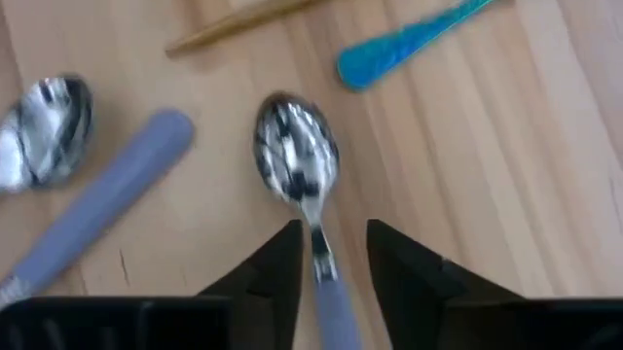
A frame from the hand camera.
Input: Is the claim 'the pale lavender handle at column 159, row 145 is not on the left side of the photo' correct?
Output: no
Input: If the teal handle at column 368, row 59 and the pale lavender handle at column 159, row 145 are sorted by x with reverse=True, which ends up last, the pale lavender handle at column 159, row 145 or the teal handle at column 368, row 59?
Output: the pale lavender handle
